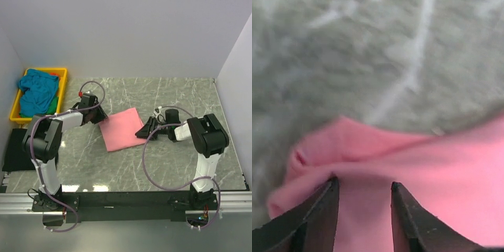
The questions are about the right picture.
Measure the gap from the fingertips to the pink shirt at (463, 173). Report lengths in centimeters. 7.1
